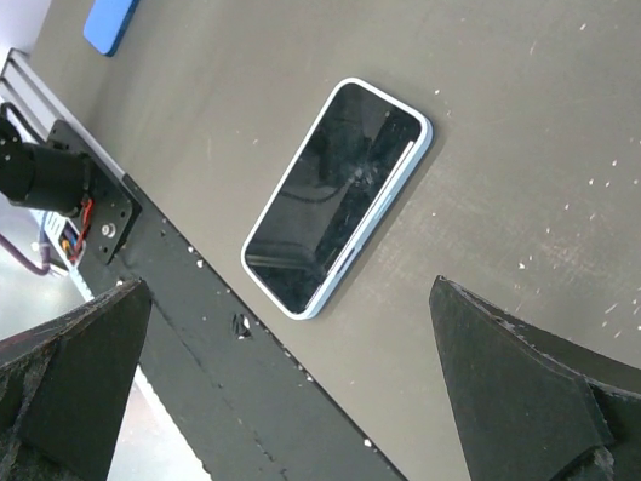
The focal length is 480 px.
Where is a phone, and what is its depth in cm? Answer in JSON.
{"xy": [365, 143], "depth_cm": 29.3}
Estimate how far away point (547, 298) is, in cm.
23.4
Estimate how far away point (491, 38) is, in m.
0.266
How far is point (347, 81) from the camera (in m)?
0.307
